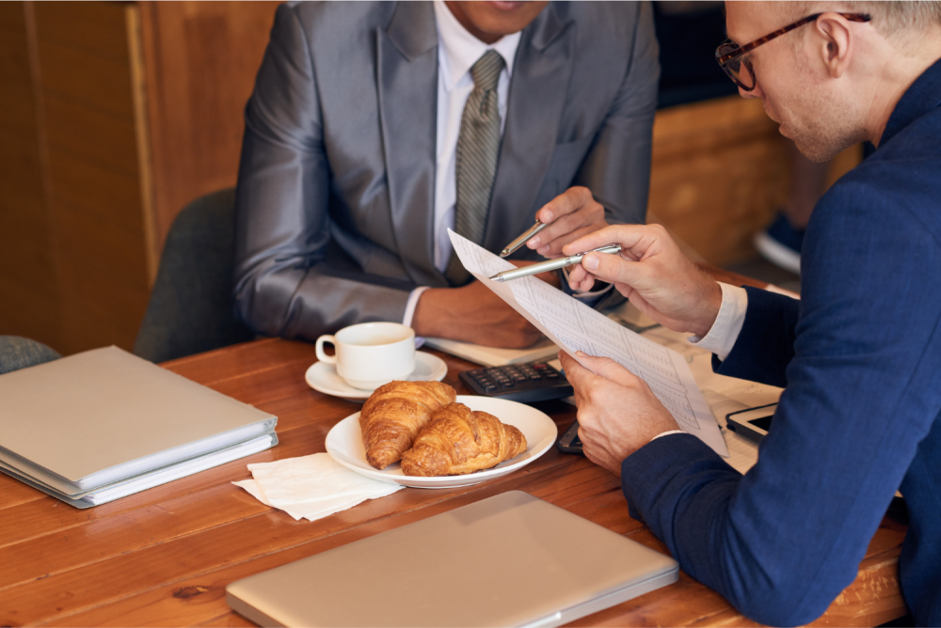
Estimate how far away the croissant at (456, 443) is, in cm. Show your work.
Edge pixels: (402, 454), (527, 446)
Physical span ~ 10.6 cm
Span in the image = sqrt((527 - 402)**2 + (454 - 446)**2) = 125 px
Focal length ~ 2060 px
Distance = focal length * physical span / span in the image = 2060 * 10.6 / 125 = 174.7 cm
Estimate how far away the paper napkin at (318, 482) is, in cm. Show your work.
Edge pixels: (233, 482), (403, 486)
Physical span ~ 14.4 cm
Span in the image = sqrt((403 - 233)**2 + (486 - 482)**2) = 170 px
Distance = focal length * physical span / span in the image = 2060 * 14.4 / 170 = 174.5 cm
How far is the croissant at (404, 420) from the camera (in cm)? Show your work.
Edge pixels: (443, 382), (369, 463)
Physical span ~ 9.4 cm
Span in the image = sqrt((443 - 369)**2 + (463 - 382)**2) = 110 px
Distance = focal length * physical span / span in the image = 2060 * 9.4 / 110 = 176.0 cm
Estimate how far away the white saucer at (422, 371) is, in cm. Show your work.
Edge pixels: (308, 384), (447, 370)
Physical span ~ 13.3 cm
Span in the image = sqrt((447 - 308)**2 + (384 - 370)**2) = 140 px
Distance = focal length * physical span / span in the image = 2060 * 13.3 / 140 = 195.7 cm
